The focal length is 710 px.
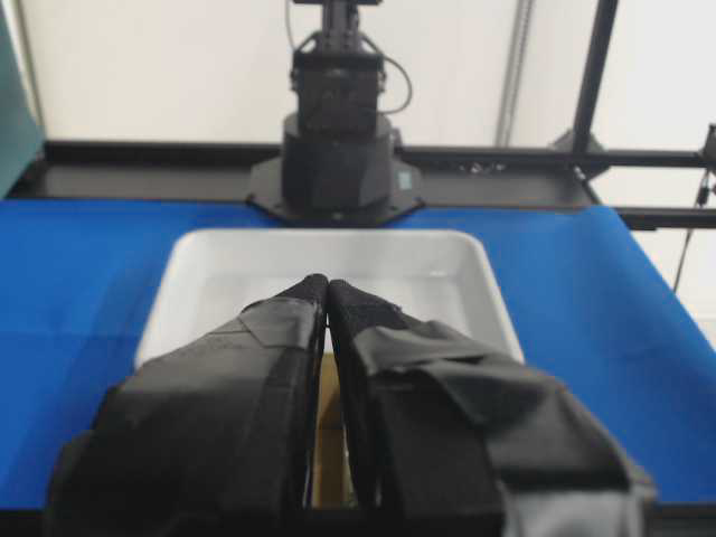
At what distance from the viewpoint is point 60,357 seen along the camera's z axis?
566 millimetres

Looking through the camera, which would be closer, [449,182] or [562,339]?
[562,339]

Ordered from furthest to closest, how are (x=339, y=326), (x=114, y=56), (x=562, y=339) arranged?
(x=114, y=56) → (x=562, y=339) → (x=339, y=326)

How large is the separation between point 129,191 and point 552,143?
1.910ft

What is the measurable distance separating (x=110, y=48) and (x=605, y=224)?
2.904 feet

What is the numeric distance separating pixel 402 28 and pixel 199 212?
0.64 meters

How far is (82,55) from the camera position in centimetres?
122.9

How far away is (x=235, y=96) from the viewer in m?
1.30

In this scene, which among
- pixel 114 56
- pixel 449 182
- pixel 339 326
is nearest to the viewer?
pixel 339 326

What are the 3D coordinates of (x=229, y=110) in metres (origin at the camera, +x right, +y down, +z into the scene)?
(-0.213, -0.284, 1.318)

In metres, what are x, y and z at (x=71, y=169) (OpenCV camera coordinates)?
(-0.338, -0.116, 0.877)

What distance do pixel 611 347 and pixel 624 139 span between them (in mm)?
914

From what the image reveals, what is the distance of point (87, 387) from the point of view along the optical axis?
53.8 cm

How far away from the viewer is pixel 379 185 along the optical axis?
0.78 metres

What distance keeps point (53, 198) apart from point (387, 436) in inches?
32.14

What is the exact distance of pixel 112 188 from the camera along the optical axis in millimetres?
834

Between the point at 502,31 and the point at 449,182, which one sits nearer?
the point at 449,182

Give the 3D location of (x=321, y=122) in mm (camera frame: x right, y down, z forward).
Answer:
(-24, -143, 719)

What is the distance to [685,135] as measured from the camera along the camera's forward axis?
143.0 centimetres

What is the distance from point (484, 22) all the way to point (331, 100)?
2.157ft

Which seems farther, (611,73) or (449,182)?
(611,73)

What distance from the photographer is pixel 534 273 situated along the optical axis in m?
0.71

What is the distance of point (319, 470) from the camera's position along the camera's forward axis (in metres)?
0.42
